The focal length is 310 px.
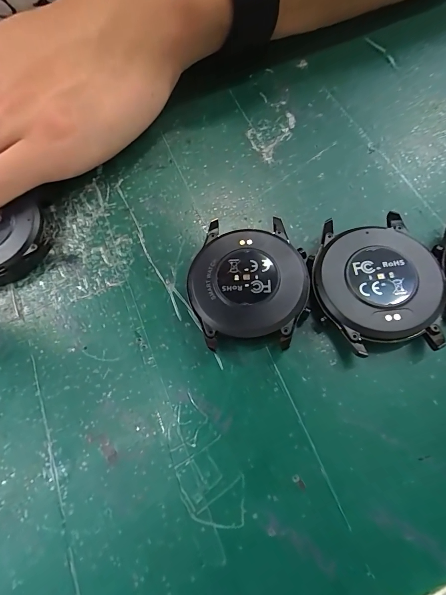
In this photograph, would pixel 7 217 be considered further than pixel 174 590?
Yes

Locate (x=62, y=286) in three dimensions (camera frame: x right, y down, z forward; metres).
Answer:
(-0.069, -0.005, 0.133)

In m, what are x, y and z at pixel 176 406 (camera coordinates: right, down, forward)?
(-0.017, 0.039, 0.111)

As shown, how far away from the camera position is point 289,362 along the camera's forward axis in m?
0.111

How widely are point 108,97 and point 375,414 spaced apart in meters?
0.166

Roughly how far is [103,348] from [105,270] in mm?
34

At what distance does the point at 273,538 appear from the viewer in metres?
0.094

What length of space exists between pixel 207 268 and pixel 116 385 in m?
0.055

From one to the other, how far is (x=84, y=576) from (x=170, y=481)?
3.6 centimetres

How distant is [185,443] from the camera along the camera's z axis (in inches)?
4.17

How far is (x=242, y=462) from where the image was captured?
102mm

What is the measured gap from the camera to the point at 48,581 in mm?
95

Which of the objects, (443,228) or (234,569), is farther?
(443,228)

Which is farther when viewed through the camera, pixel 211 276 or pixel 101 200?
pixel 101 200

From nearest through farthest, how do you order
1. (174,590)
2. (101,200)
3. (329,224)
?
(174,590), (329,224), (101,200)

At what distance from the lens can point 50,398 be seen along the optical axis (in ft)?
0.380

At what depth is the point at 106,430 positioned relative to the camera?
10.9 cm

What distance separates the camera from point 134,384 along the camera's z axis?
0.115 meters

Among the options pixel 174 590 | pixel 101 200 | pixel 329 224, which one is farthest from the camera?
pixel 101 200

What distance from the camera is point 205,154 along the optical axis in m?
0.152

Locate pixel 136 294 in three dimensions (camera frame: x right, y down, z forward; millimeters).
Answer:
(-36, -1, 129)

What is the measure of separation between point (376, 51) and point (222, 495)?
22.7 centimetres

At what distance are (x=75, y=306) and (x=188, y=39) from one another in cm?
13.3
